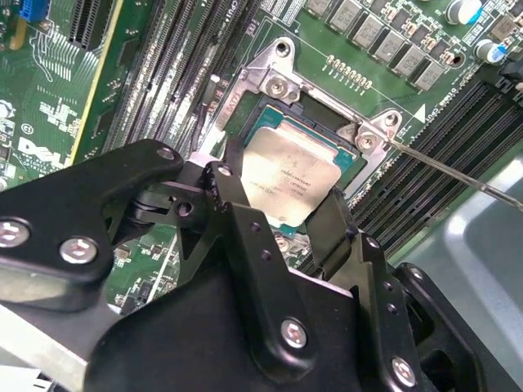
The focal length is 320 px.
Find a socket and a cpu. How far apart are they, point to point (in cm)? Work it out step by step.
Socket: at (277, 81), depth ≈ 13.0 cm
Cpu: at (290, 176), depth ≈ 14.3 cm
Gap in the image plane ≈ 3.8 cm
Depth gap = 14.3 - 13.0 = 1.3 cm
Straight-line distance = sqrt(gap in the image plane^2 + depth gap^2) = sqrt(3.8^2 + 1.3^2) = 4.0 cm
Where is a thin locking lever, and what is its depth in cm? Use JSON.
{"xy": [458, 176], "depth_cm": 15.5}
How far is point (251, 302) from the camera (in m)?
0.065
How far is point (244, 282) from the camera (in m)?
0.070
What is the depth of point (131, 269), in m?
0.197
